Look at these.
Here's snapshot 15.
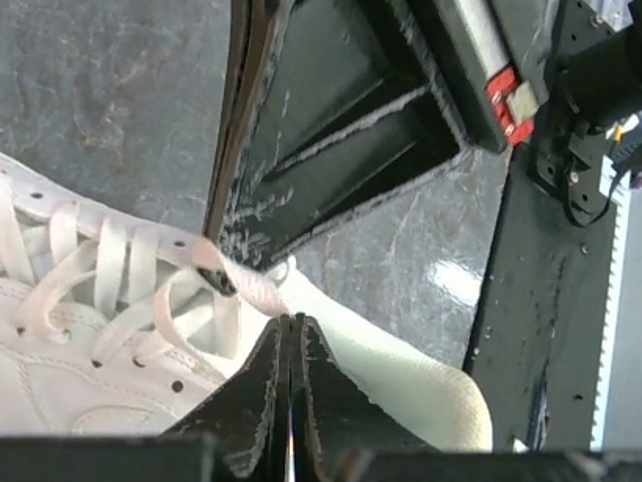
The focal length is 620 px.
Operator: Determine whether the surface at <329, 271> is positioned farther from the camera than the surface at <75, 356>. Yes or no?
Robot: yes
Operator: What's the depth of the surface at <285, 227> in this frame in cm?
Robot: Roughly 17.4 cm from the viewpoint.
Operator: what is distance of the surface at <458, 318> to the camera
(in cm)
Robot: 38.9 cm from the camera.
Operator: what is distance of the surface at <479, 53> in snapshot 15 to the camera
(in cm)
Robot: I'd say 14.5 cm.
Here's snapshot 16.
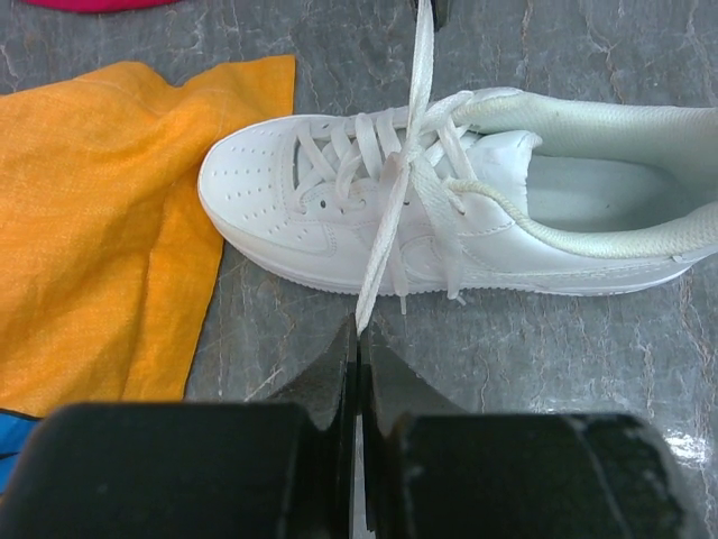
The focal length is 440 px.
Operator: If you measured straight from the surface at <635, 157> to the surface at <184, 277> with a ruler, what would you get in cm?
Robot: ~26.5 cm
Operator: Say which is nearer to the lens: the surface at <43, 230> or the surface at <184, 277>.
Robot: Should be the surface at <43, 230>.
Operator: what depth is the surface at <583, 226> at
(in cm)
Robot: It's 23.0 cm away.
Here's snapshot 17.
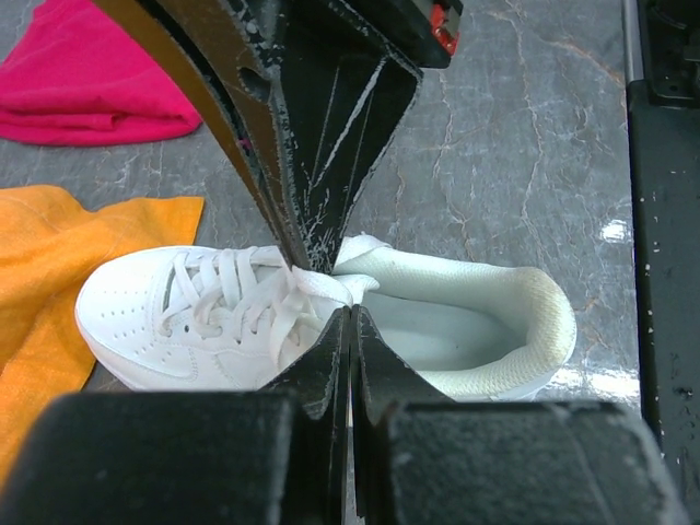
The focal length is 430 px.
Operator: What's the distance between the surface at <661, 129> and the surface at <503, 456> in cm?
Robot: 39.0 cm or so.
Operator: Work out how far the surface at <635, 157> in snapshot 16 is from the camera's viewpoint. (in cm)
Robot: Maybe 20.1 cm.
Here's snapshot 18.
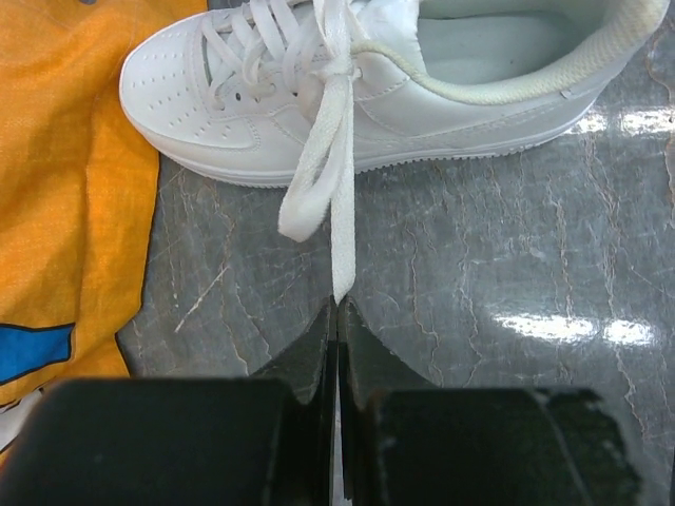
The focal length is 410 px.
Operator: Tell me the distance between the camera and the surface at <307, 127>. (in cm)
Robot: Its depth is about 21.2 cm.
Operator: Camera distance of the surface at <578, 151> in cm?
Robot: About 24.6 cm from the camera.
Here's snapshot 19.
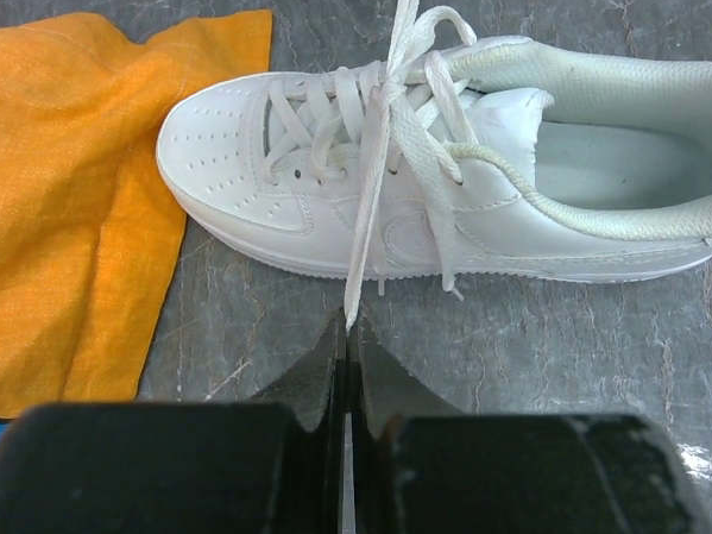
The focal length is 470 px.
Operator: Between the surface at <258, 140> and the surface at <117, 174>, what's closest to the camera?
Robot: The surface at <258, 140> is closest.
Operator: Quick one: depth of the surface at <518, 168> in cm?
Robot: It's roughly 15.4 cm from the lens.
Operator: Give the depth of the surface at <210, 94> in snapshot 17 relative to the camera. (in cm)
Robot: Estimated at 11.3 cm.
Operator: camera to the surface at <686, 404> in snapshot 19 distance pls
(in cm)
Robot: It's about 22.5 cm away.
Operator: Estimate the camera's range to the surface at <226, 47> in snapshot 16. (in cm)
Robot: Maybe 32.5 cm.
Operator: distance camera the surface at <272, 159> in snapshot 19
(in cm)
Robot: The camera is 20.4 cm from the surface at <272, 159> in snapshot 19.
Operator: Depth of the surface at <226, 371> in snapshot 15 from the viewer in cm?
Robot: Roughly 18.3 cm.
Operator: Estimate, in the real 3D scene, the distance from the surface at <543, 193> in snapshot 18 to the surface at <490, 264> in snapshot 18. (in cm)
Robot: It comes to 5.3 cm.
